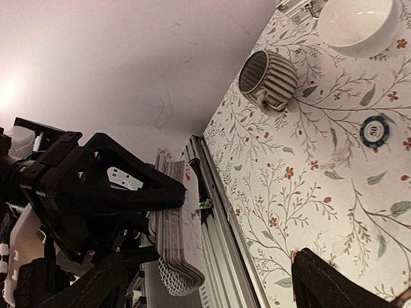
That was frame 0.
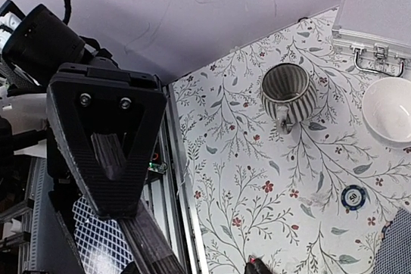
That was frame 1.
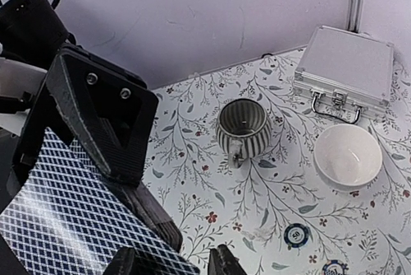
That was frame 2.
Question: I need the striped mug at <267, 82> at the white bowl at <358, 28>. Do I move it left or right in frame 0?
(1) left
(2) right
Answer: 2

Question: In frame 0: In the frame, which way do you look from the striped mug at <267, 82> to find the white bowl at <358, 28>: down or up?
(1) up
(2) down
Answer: 1

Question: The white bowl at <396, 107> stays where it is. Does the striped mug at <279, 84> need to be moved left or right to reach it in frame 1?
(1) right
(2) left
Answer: 1

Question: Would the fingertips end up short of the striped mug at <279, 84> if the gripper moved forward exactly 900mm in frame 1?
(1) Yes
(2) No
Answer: 2

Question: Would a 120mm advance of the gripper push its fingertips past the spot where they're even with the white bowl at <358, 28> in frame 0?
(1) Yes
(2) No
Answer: 2

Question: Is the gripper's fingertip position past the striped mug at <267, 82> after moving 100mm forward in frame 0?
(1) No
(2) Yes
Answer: 1

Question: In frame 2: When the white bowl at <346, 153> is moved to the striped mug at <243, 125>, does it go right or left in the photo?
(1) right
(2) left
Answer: 2

